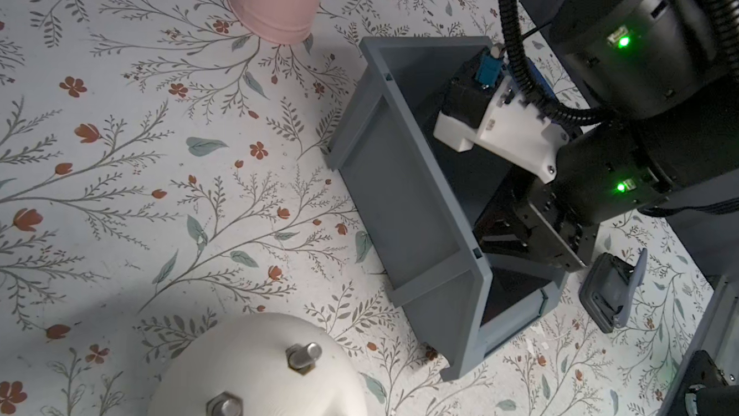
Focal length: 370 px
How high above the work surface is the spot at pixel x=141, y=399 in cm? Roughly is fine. around 0 centimetres
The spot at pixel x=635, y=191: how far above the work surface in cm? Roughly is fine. around 19 centimetres
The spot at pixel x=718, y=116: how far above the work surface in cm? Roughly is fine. around 24 centimetres
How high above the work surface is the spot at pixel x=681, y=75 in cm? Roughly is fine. around 24 centimetres
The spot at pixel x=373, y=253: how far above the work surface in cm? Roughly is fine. around 0 centimetres
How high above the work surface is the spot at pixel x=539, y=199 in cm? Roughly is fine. around 14 centimetres
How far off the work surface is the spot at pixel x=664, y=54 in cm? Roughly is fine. around 24 centimetres
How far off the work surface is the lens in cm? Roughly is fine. around 29 centimetres
